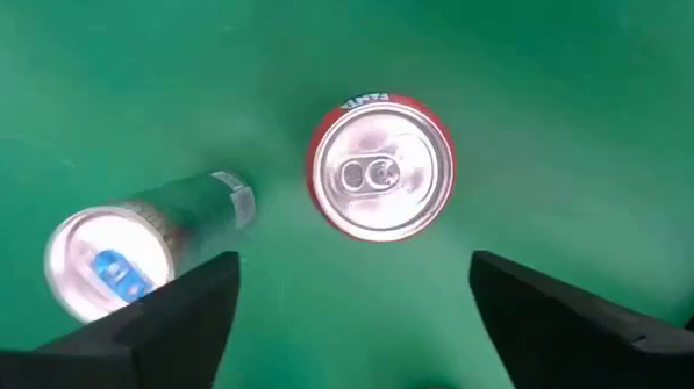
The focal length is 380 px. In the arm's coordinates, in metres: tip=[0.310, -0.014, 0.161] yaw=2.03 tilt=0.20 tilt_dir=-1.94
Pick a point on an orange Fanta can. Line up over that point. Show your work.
Orange Fanta can: at (381, 171)
Where the gripper would land: (369, 230)
Error right in the image ~ 0.003 m
Error up in the image ~ 0.023 m
Image right, in the arm's axes = (cos(yaw), sin(yaw)) = (cos(2.03), sin(2.03)) = (-0.443, 0.896)
Image up, in the arm's axes = (-sin(yaw), cos(yaw)) = (-0.896, -0.443)
Move = error right * image right + error up * image up = 0.003 * (-0.443, 0.896) + 0.023 * (-0.896, -0.443) = (-0.022, -0.008) m
Target = tip + move = (0.310, -0.014) + (-0.022, -0.008) = (0.288, -0.022) m
Distance to move = sqrt((-0.022)**2 + (-0.008)**2) = 0.023 m
Lined up before moving (within 0.02 m)? 0.023 >= 0.02, so no
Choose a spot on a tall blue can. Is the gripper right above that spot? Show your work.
Tall blue can: at (115, 258)
Where the gripper would land: (369, 230)
Error right in the image ~ -0.101 m
Error up in the image ~ -0.012 m
Image right, in the arm's axes = (cos(yaw), sin(yaw)) = (cos(2.03), sin(2.03)) = (-0.443, 0.896)
Image up, in the arm's axes = (-sin(yaw), cos(yaw)) = (-0.896, -0.443)
Move = error right * image right + error up * image up = -0.101 * (-0.443, 0.896) + (-0.012) * (-0.896, -0.443) = (0.055, -0.085) m
Target = tip + move = (0.310, -0.014) + (0.055, -0.085) = (0.365, -0.099) m
Distance to move = sqrt(0.055**2 + (-0.085)**2) = 0.101 m
Lined up (within 0.02 m)? 0.101 >= 0.02, so no
